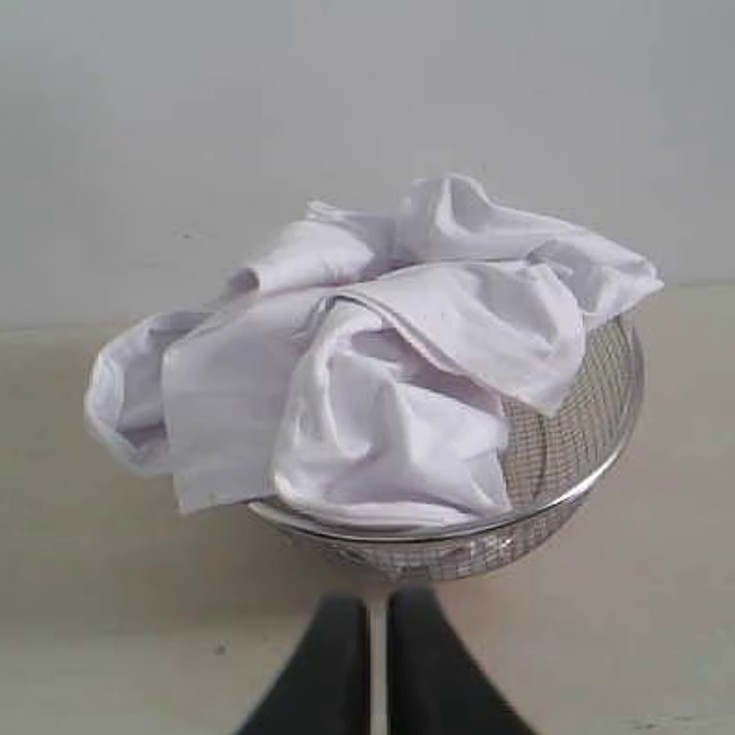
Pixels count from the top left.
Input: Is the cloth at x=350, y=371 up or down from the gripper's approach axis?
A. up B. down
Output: B
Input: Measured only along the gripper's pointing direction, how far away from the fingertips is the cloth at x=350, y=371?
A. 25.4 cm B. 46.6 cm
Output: A
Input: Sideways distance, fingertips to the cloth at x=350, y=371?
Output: Left by 1.0 cm.
